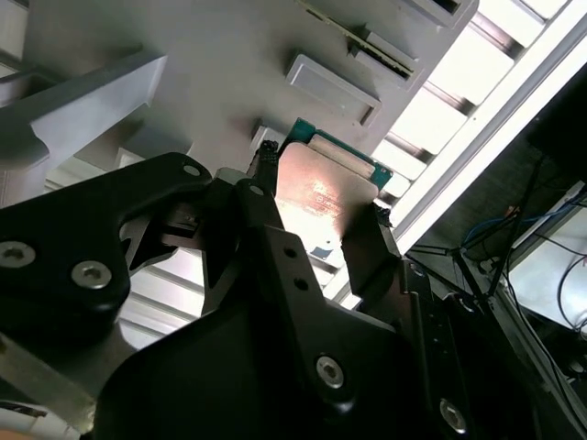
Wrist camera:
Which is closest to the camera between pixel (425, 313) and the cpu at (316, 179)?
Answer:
Pixel (425, 313)
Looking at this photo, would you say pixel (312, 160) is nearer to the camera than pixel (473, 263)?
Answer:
Yes
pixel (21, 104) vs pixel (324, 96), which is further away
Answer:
Pixel (324, 96)
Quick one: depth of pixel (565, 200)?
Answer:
36.9 inches
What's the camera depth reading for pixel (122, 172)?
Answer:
3.6 inches
